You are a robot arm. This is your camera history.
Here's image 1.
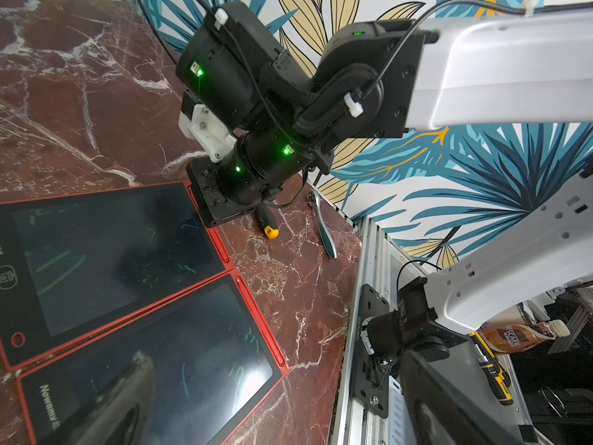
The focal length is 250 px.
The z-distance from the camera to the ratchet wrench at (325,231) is 50.4 centimeters.
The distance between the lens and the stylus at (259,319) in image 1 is 33.2 centimeters.
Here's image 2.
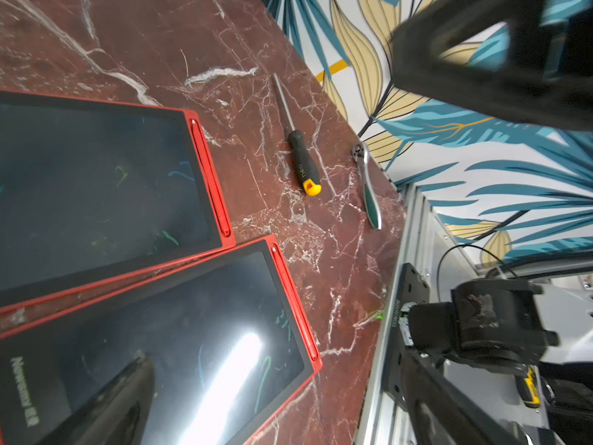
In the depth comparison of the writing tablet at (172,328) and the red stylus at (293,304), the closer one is the writing tablet.
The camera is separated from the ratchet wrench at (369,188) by 42.3 centimeters.
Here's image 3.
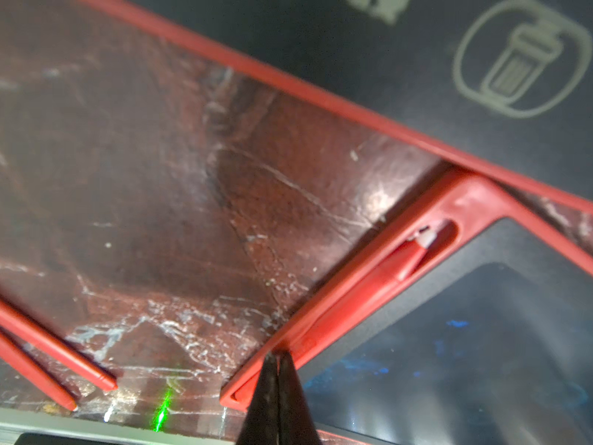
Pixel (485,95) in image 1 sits 16.9 centimeters from the camera.
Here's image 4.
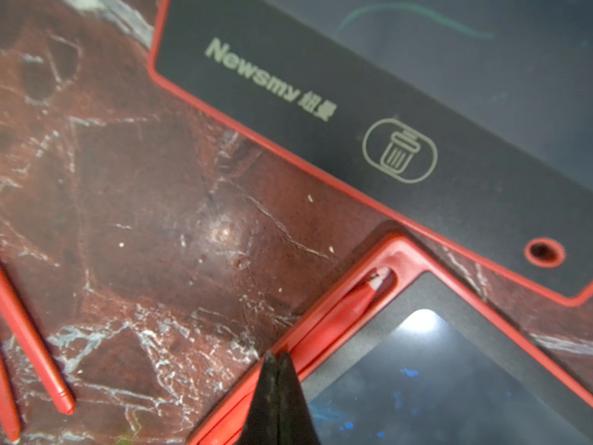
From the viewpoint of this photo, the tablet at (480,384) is 9.6 centimeters away.
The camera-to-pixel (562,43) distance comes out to 6.2 centimeters.
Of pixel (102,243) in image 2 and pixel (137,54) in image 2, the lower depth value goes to pixel (102,243) in image 2.
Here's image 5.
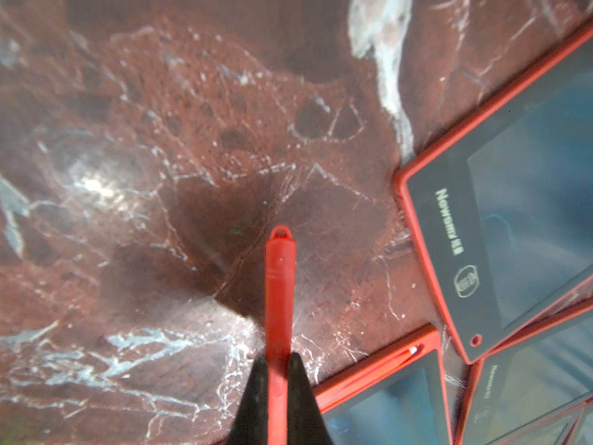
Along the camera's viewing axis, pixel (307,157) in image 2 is 33.1 centimeters out.
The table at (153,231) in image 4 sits 8.5 centimeters from the camera.
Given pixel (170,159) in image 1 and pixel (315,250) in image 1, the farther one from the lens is pixel (315,250) in image 1.
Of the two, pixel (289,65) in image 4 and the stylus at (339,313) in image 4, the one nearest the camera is pixel (289,65) in image 4.
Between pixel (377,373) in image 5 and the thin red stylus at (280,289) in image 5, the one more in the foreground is the thin red stylus at (280,289) in image 5.
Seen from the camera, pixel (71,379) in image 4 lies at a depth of 11.3 centimeters.
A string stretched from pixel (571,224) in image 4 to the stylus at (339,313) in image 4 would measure 6.8 centimeters.
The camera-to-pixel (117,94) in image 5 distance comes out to 6.2 centimeters.
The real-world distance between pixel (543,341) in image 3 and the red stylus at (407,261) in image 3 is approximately 6.5 centimeters.
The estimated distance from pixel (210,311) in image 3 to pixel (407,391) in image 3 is 9.4 centimeters.
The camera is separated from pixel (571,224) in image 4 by 7.5 centimeters.
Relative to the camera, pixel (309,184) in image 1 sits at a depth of 64.3 centimeters.
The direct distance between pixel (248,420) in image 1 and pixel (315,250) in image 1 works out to 27.7 centimeters.
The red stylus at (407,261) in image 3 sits 6.7 centimeters from the camera.
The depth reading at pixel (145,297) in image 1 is 25.7 centimeters.
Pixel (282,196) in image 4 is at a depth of 8.0 centimeters.
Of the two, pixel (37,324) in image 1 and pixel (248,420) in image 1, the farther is pixel (248,420) in image 1.
